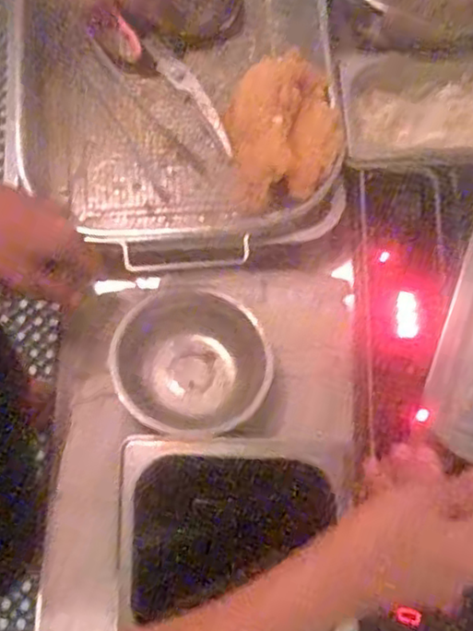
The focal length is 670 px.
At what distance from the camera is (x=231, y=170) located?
24.53 inches

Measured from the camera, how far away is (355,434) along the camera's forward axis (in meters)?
0.57

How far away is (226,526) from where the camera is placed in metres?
0.56

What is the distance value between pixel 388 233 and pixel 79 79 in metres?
0.34

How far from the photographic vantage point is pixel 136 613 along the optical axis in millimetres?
535

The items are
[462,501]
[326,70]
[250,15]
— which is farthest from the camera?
[250,15]

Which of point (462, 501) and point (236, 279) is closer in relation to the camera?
point (462, 501)

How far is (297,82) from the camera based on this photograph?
581mm

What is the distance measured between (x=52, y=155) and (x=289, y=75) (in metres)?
0.24

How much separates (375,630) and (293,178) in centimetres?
36.6

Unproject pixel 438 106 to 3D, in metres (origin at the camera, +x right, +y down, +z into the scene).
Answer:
(0.184, -0.192, 0.631)

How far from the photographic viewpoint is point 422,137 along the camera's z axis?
624mm

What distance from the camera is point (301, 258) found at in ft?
1.99

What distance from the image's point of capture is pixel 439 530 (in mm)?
543

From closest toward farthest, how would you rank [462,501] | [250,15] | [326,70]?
[462,501] < [326,70] < [250,15]

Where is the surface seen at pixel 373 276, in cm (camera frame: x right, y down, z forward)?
(11.6, -3.4, 58.3)

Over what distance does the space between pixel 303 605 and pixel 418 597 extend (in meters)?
0.09

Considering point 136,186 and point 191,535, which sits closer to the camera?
point 191,535

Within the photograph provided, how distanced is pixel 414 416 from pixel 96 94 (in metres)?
0.42

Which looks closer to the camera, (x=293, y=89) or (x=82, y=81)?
(x=293, y=89)

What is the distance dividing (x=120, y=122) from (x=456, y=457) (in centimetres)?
42.7

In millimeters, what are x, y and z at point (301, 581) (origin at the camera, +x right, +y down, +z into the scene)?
(50, 211, 545)

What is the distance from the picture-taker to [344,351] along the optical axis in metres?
0.62
